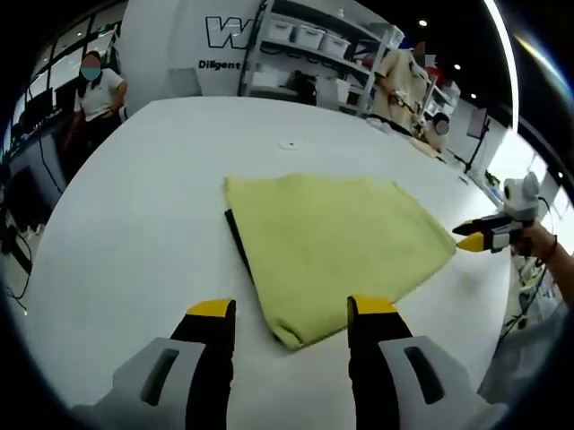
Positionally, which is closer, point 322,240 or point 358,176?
point 322,240

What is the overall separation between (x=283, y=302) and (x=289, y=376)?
63mm

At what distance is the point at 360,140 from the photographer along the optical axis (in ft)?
1.972

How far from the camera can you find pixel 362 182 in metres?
0.343

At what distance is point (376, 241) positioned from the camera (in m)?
0.226

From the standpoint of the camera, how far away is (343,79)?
2299 millimetres

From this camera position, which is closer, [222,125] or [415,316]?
[415,316]

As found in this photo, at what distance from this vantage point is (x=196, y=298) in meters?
0.134

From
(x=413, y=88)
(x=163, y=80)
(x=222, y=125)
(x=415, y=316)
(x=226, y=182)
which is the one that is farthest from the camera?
(x=163, y=80)

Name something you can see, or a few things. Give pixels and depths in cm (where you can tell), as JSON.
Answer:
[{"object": "yellow garment", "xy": [332, 237], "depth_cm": 21.2}, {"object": "template", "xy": [235, 240], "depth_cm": 18.6}, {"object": "person", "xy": [90, 90]}, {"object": "white table", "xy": [134, 206], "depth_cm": 18.1}]

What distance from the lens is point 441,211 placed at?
0.373 meters

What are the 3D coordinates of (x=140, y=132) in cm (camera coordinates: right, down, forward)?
(-38.1, -20.9, 33.1)

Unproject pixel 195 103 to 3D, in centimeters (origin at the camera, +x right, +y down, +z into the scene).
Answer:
(-36.9, -43.2, 57.6)

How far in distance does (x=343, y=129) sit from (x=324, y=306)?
2.222ft

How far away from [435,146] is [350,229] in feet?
6.770

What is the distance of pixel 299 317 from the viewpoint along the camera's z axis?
131mm

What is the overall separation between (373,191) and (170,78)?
1.776 m

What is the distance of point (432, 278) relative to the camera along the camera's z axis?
0.676ft
